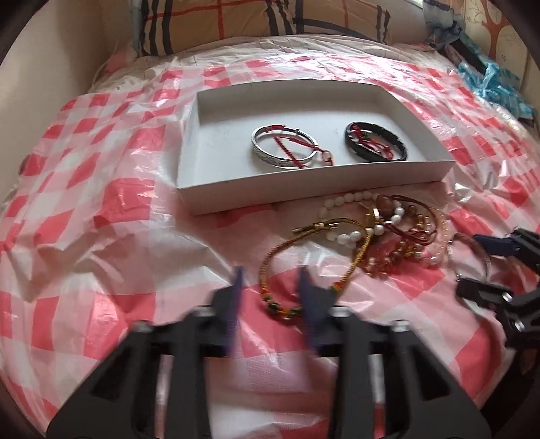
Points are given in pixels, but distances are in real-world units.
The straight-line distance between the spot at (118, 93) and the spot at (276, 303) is 64.0cm.
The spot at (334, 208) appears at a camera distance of 16.7cm.
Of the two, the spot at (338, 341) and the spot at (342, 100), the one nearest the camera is the spot at (338, 341).
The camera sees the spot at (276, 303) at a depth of 11.7cm.
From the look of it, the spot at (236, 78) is 36.6cm from the camera.
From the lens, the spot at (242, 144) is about 21.4cm away.
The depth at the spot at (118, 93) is 38.4cm.
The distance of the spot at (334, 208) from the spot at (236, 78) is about 37.1cm.
